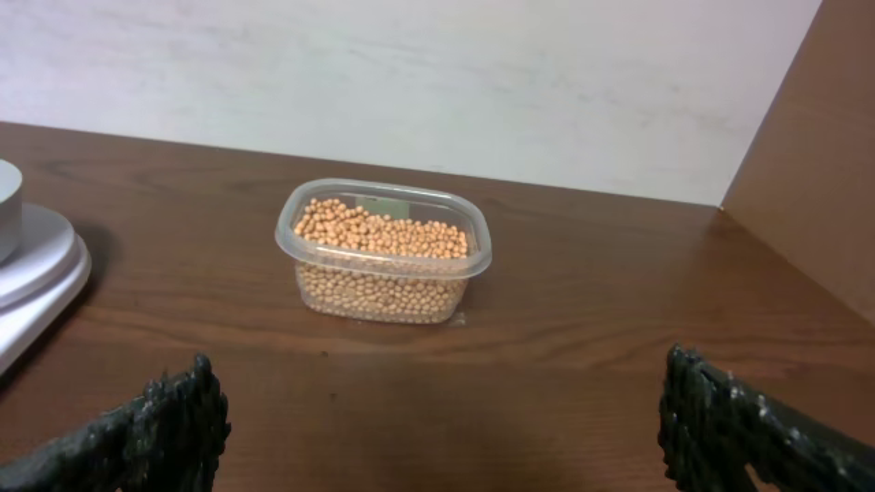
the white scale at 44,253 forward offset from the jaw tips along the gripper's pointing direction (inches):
7.7
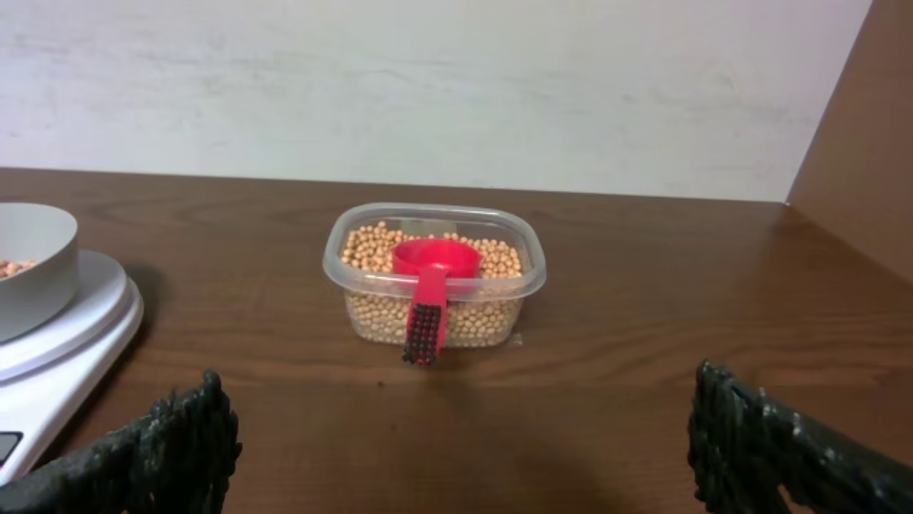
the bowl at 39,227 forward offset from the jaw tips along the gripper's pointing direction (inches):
8.9
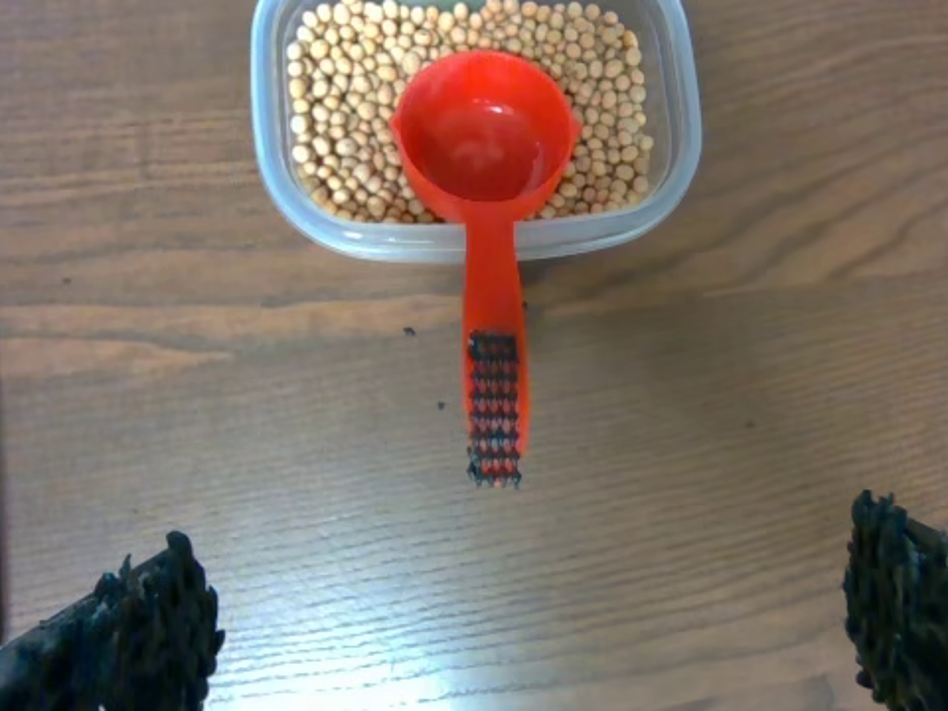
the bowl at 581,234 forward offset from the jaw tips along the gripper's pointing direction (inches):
6.0
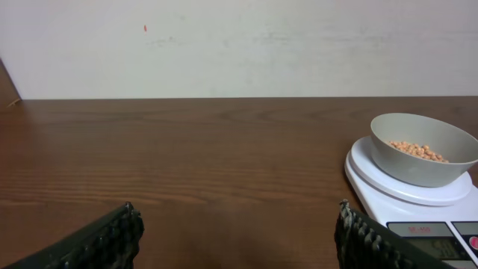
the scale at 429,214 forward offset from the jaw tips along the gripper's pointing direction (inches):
5.3
